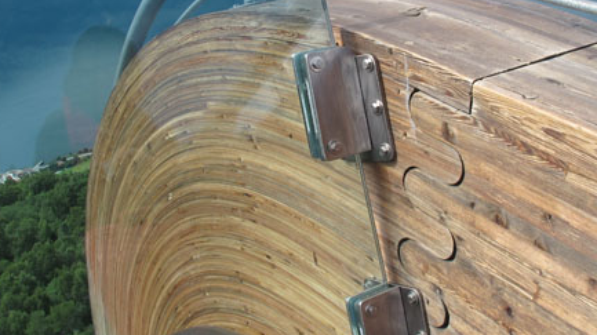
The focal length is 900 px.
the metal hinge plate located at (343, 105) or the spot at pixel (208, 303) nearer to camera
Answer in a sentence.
It looks like the metal hinge plate located at (343, 105) is nearer.
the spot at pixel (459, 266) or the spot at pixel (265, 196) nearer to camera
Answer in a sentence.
It looks like the spot at pixel (459, 266) is nearer.
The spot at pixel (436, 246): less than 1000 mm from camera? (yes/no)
Yes
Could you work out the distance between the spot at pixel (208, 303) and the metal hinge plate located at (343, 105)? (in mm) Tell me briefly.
Close to 318 mm.
